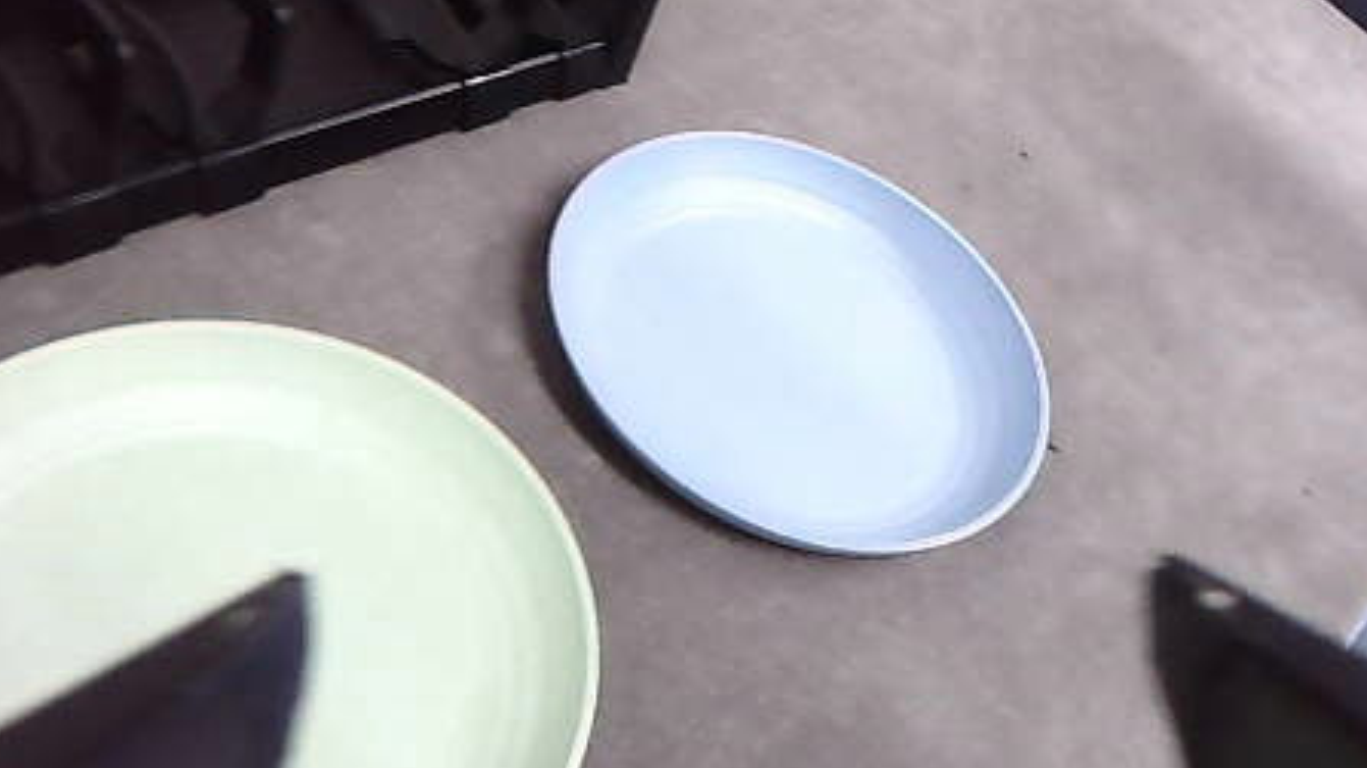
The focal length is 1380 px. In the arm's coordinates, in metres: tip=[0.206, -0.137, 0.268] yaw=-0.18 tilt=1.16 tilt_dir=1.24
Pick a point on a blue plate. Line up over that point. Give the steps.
Blue plate: pixel (799, 338)
Spot straight below the gripper: below the picture
Offset right in the picture ≈ 0.114 m
Offset up in the picture ≈ 0.302 m
Picture right, in the arm's axes = (cos(yaw), sin(yaw)) = (cos(-0.18), sin(-0.18)) = (0.984, -0.179)
Picture up, in the arm's axes = (-sin(yaw), cos(yaw)) = (0.179, 0.984)
Move = offset right · picture right + offset up · picture up = 0.114 · (0.984, -0.179) + 0.302 · (0.179, 0.984) = (0.166, 0.277) m
Goal = tip + move = (0.206, -0.137) + (0.166, 0.277) = (0.372, 0.140) m
Length of the move = √(0.166² + 0.277²) = 0.323 m
Lined up to begin with (within 0.02 m)? 0.323 ≥ 0.02, so no
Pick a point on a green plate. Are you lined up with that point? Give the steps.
Green plate: pixel (191, 481)
Spot straight below the gripper: below the picture
Offset right in the picture ≈ -0.083 m
Offset up in the picture ≈ 0.180 m
Picture right, in the arm's axes = (cos(yaw), sin(yaw)) = (cos(-0.18), sin(-0.18)) = (0.984, -0.179)
Picture up, in the arm's axes = (-sin(yaw), cos(yaw)) = (0.179, 0.984)
Move = offset right · picture right + offset up · picture up = -0.083 · (0.984, -0.179) + 0.180 · (0.179, 0.984) = (-0.049, 0.192) m
Goal = tip + move = (0.206, -0.137) + (-0.049, 0.192) = (0.157, 0.055) m
Length of the move = √((-0.049)² + 0.192²) = 0.198 m
Lined up (within 0.02 m)? 0.198 ≥ 0.02, so no
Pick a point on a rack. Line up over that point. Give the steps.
Rack: pixel (160, 38)
Spot straight below the gripper: below the picture
Offset right in the picture ≈ -0.135 m
Offset up in the picture ≈ 0.341 m
Picture right, in the arm's axes = (cos(yaw), sin(yaw)) = (cos(-0.18), sin(-0.18)) = (0.984, -0.179)
Picture up, in the arm's axes = (-sin(yaw), cos(yaw)) = (0.179, 0.984)
Move = offset right · picture right + offset up · picture up = -0.135 · (0.984, -0.179) + 0.341 · (0.179, 0.984) = (-0.072, 0.360) m
Goal = tip + move = (0.206, -0.137) + (-0.072, 0.360) = (0.134, 0.223) m
Length of the move = √((-0.072)² + 0.360²) = 0.367 m
Lined up to begin with (within 0.02 m)? 0.367 ≥ 0.02, so no
